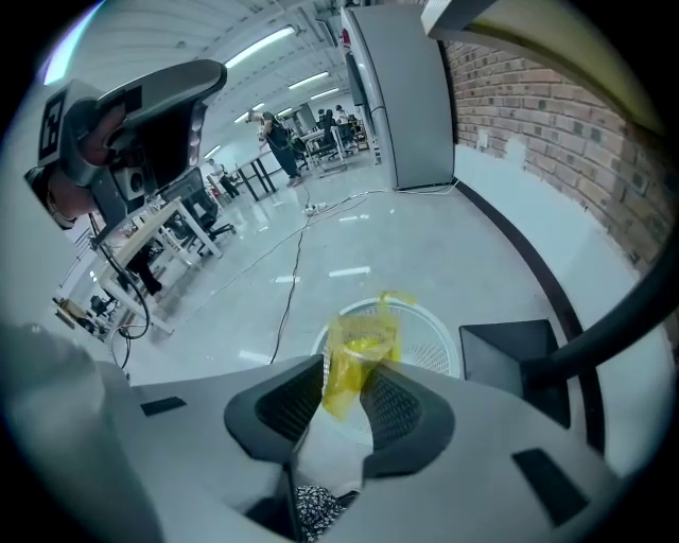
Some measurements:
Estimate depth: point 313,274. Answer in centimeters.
The camera sees point 313,274 at a depth of 86.5cm.
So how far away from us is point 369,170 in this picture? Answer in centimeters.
The camera is separated from point 369,170 by 198.5cm.
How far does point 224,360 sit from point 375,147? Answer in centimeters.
Point 375,147 and point 224,360 are 302.5cm apart.
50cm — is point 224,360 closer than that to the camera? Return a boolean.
False
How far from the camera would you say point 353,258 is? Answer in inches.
The camera is separated from point 353,258 by 33.8in.
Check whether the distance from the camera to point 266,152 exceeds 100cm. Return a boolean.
True
